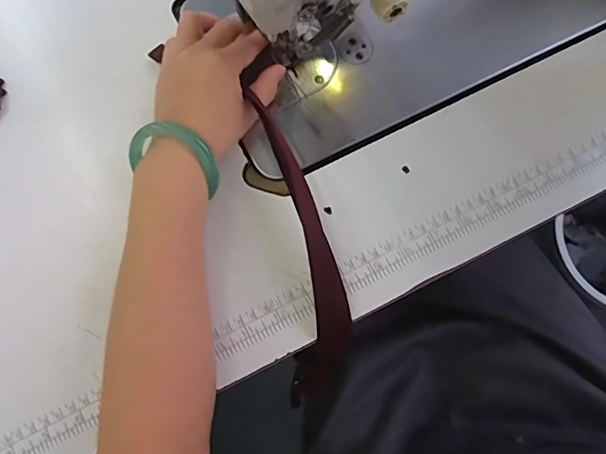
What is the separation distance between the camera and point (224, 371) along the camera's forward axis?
0.351 meters

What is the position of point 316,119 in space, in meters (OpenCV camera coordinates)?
(0.011, -0.085, 0.395)

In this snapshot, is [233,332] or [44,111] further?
[44,111]

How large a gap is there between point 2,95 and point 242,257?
9.21 inches

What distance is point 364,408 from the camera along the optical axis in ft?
1.624

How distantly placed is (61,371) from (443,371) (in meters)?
0.353

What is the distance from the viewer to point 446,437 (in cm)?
48.0

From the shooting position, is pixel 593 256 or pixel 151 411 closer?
pixel 151 411

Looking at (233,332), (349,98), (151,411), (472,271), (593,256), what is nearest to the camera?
(151,411)

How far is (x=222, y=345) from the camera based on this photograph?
1.169ft

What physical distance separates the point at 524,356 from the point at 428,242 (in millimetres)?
212

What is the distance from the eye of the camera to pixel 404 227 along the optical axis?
37.4 centimetres

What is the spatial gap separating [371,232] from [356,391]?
203mm

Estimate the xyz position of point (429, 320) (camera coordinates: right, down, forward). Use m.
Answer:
(0.131, 0.097, 0.519)

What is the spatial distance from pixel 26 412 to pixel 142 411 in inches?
4.55

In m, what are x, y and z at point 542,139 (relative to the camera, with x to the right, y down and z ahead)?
(0.184, -0.067, 0.384)

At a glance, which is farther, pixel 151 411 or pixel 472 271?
pixel 472 271

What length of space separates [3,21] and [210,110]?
0.214 metres

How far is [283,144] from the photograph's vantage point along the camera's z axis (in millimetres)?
356

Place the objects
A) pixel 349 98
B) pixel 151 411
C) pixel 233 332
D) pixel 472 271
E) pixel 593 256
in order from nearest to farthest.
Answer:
pixel 151 411 → pixel 233 332 → pixel 349 98 → pixel 472 271 → pixel 593 256

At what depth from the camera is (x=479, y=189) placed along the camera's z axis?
378 millimetres

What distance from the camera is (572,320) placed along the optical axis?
1.730 ft

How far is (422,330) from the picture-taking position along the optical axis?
1.703ft
